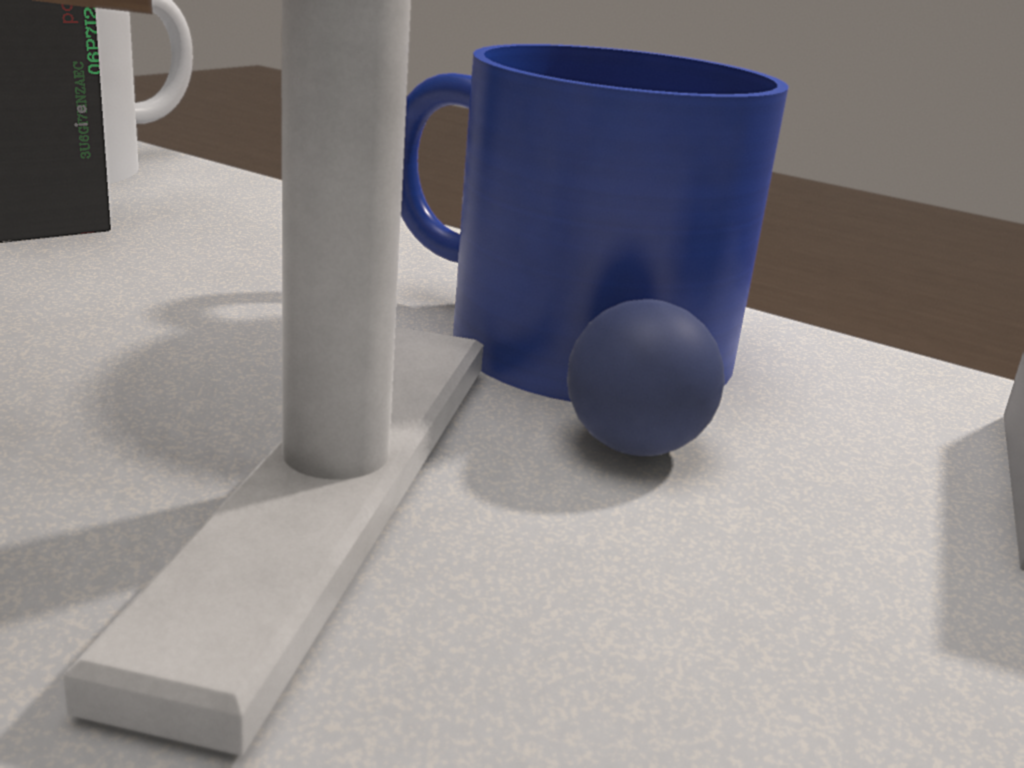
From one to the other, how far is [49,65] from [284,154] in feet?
0.696

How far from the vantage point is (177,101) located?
50.8cm

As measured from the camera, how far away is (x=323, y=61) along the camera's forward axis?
0.187m

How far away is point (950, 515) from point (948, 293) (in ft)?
10.795

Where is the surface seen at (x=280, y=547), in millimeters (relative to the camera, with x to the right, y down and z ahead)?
(-44, 31, 197)

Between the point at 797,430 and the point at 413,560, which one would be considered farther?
the point at 797,430

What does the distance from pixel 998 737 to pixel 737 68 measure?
212 millimetres

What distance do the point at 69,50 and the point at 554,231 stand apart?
202 millimetres

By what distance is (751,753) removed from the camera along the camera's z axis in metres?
0.176

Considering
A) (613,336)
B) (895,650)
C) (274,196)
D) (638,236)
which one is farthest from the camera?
(274,196)

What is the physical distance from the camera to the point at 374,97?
0.191 metres

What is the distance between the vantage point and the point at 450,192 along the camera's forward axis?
3.865 metres

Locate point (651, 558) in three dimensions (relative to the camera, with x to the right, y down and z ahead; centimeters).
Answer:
(3.0, 3.8, 22.7)

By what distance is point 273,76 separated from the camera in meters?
5.874

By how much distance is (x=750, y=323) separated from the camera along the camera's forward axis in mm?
370

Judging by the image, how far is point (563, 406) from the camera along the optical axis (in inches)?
11.54

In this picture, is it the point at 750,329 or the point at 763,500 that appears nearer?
the point at 763,500
